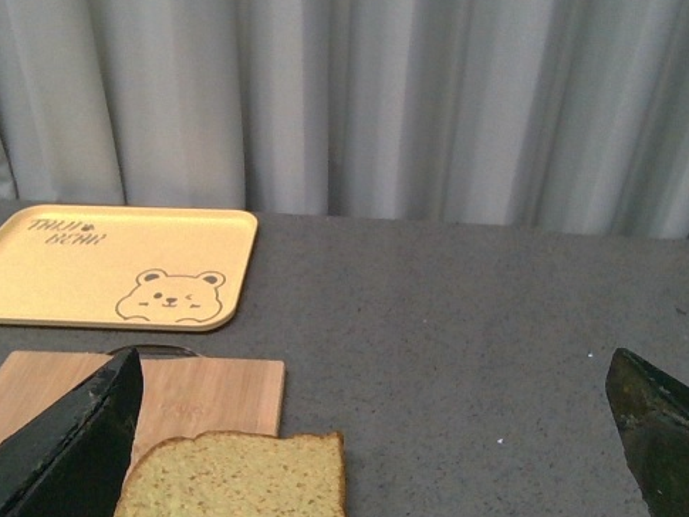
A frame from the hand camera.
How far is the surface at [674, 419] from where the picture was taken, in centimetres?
8.6
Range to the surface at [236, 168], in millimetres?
710
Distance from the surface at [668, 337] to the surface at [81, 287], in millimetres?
591
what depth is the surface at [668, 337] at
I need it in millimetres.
560
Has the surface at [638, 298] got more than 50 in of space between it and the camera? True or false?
False
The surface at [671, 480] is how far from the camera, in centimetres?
8.8
